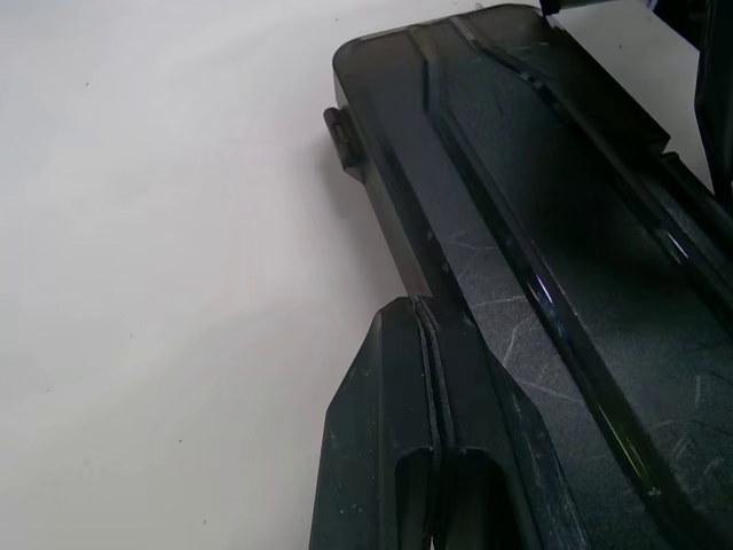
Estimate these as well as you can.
Depth estimate for the spot at x=615, y=299, please. [mm] Roughly is fine. -> 94
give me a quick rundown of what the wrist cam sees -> A dark plastic case-like object with raised ridges and scratches on its top lies on a pale surface with a few small specks. The gripper's dark jaws come up from the bottom of the frame, overlapping the near edge of the case in view. Parts of other dark items show at the top right.
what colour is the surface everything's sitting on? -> White or off-white
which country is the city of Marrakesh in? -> Morocco
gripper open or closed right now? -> It looks closed, with the two fingers meeting at the tip.
